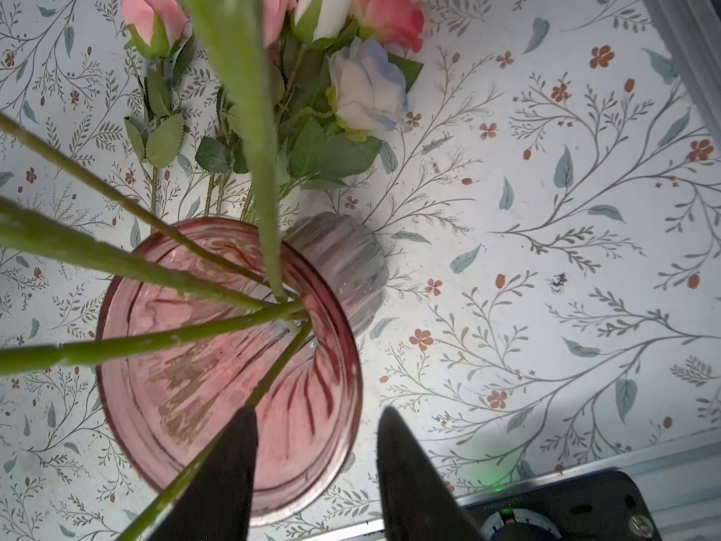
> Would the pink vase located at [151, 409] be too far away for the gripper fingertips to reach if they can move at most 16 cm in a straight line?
no
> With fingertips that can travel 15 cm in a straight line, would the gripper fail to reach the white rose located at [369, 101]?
yes
